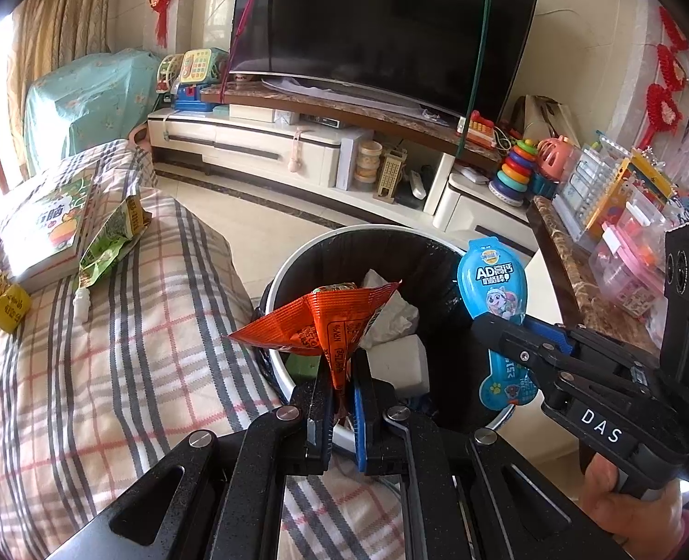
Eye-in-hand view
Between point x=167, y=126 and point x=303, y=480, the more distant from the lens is point x=167, y=126.
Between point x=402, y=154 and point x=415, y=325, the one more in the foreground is point x=415, y=325.
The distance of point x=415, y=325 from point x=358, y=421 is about twenty-one centimetres.
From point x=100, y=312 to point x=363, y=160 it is ninety-nine centimetres.
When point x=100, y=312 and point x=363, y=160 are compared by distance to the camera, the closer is point x=100, y=312.
